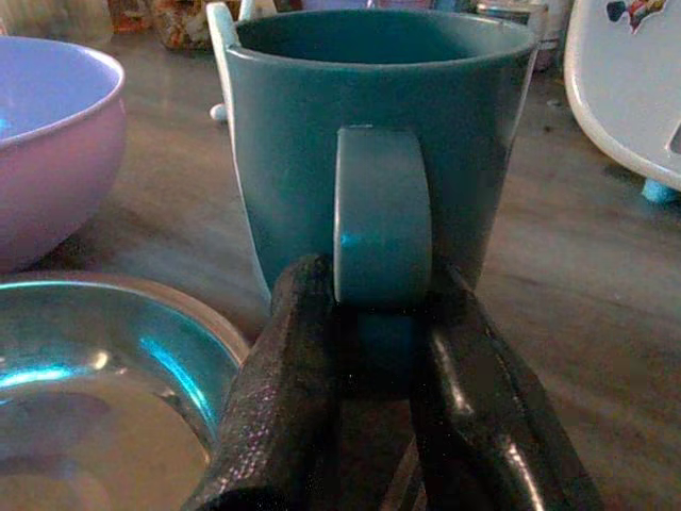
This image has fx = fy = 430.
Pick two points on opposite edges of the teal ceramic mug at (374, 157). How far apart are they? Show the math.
True size ≈ 7.3 cm
Edges: (233, 152), (507, 163)
Size in pixels = √((507 − 233)² + (163 − 152)²) = 274 px
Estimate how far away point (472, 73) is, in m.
0.09
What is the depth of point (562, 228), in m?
0.22
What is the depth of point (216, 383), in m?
0.12
